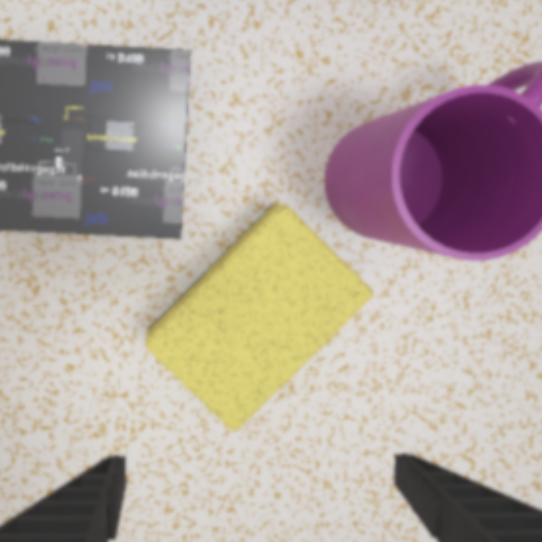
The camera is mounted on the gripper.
**Question:** Tell me how far it is between the sponge at (257, 315) and the box at (88, 138).
**Answer:** About 12.8 centimeters

**Question:** Tell me how far it is between the mug at (455, 169) and the surface at (210, 16).
**Answer:** About 15.7 centimeters

**Question:** Tell me how far it is between the surface at (125, 37) and the surface at (449, 354).
**Answer:** About 26.0 centimeters

**Question:** Tell me how far it is between the surface at (296, 490) and the surface at (251, 4).
**Answer:** About 28.2 centimeters

**Question:** Tell me how far it is between the surface at (208, 325) and the surface at (449, 350).
**Answer:** About 14.8 centimeters

**Question:** Depth-wise, the sponge at (257, 315) or the surface at (449, 354): which comes first?
**Answer:** The sponge at (257, 315)

**Question:** Compare the depth of the surface at (296, 490) and the box at (88, 138); which is closer to the camera?
**Answer:** The box at (88, 138)

